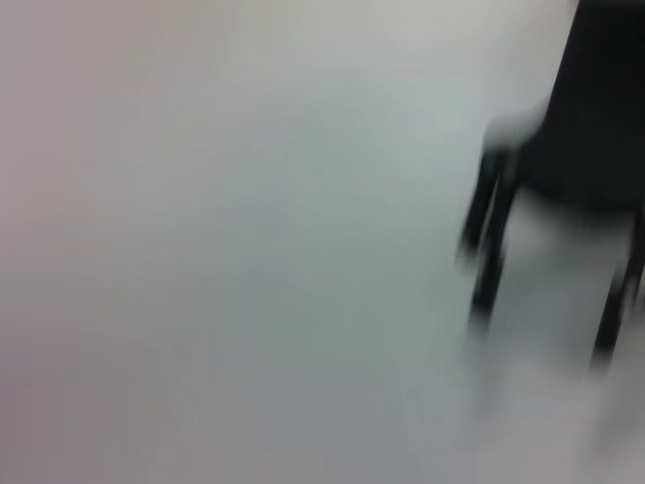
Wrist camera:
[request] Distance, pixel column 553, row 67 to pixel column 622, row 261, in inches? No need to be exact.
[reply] Around 5 inches.
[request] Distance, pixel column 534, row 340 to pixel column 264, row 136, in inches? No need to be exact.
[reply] Around 8 inches.
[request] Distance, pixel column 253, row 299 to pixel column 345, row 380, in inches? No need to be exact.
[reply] Around 3 inches.
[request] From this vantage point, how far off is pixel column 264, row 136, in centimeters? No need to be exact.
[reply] That's 42 centimeters.
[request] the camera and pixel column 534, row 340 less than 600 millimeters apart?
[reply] yes
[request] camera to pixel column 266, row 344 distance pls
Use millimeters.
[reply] Looks like 363 millimeters.
